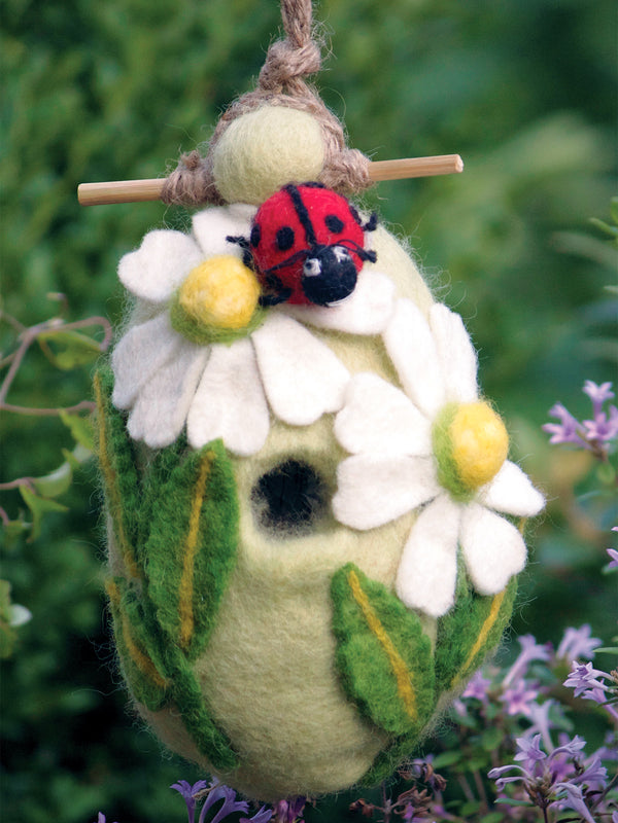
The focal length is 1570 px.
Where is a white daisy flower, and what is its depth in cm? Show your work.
Pixel: (432, 463)
Endpoints: (398, 302), (453, 602)
Apparent size = √((453 - 398)² + (602 - 302)²) = 305 px
Real size ≈ 11.0 cm
Distance = focal length × real size / apparent size = 1570 × 11.0 / 305 = 56.6 cm
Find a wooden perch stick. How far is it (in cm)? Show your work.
Pixel: (374, 173)
Endpoints: (77, 194), (460, 164)
Apparent size = √((460 - 77)² + (194 - 164)²) = 384 px
Real size ≈ 15.0 cm
Distance = focal length × real size / apparent size = 1570 × 15.0 / 384 = 61.3 cm
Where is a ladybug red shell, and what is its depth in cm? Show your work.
Pixel: (308, 246)
Endpoints: (294, 302), (321, 185)
Apparent size = √((321 - 294)² + (302 - 185)²) = 120 px
Real size ≈ 4.3 cm
Distance = focal length × real size / apparent size = 1570 × 4.3 / 120 = 56.3 cm
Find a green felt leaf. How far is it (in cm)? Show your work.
Pixel: (192, 545)
Endpoints: (190, 658), (204, 446)
Apparent size = √((204 - 190)² + (658 - 446)²) = 212 px
Real size ≈ 7.6 cm
Distance = focal length × real size / apparent size = 1570 × 7.6 / 212 = 56.3 cm
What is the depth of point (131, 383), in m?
0.59
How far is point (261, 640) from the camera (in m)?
0.56
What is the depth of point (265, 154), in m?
0.58
